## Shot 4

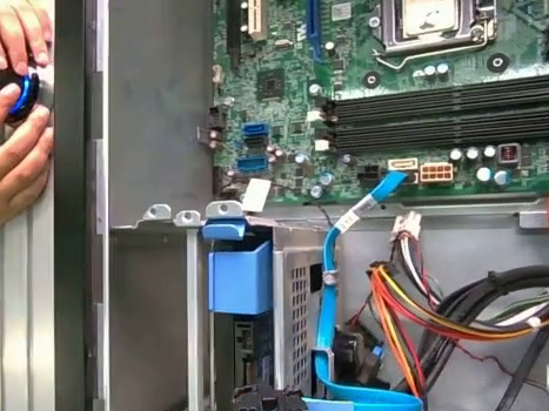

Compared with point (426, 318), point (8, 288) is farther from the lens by 20.8 centimetres.
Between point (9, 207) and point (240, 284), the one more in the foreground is point (240, 284).
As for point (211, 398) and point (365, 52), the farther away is point (365, 52).
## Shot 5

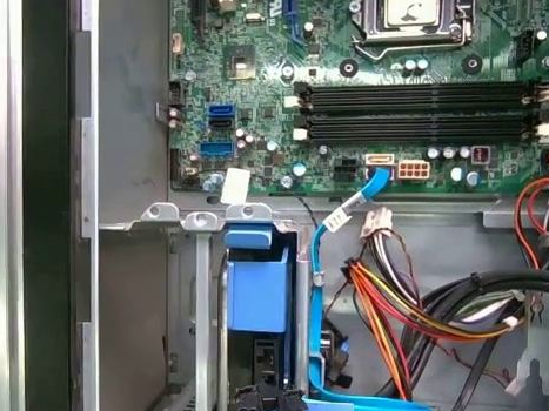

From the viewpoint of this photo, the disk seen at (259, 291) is 17.3 centimetres away.
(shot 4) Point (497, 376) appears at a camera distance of 29.9 centimetres.
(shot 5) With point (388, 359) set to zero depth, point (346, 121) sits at 5.8 centimetres.
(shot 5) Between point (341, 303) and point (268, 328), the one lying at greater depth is point (341, 303).
